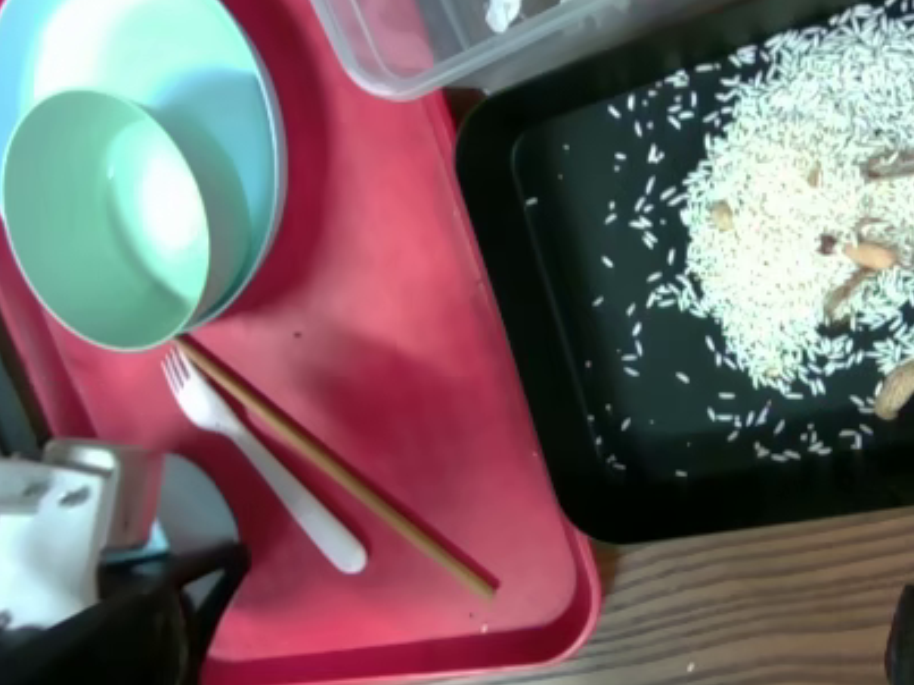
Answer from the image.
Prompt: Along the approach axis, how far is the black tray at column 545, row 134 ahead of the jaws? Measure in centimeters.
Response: Approximately 24.7 centimeters

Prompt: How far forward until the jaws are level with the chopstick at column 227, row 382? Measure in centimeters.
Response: Approximately 27.1 centimeters

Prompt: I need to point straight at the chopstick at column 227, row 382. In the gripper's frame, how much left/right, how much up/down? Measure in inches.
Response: Left: 6.4 inches, then down: 4.1 inches

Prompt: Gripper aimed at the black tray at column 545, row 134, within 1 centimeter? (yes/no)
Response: No

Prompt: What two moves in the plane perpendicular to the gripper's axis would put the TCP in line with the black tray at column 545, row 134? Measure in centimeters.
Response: Right: 0.3 centimeters, then up: 2.4 centimeters

